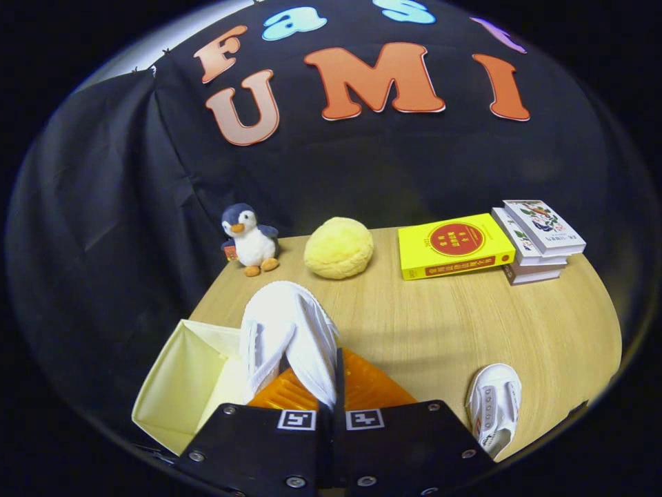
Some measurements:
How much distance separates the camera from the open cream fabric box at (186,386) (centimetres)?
24.6 centimeters

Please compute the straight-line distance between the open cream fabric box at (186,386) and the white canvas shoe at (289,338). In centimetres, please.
32.3 centimeters

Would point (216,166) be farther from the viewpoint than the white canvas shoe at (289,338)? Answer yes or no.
yes

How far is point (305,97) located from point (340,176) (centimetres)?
32.1 centimeters

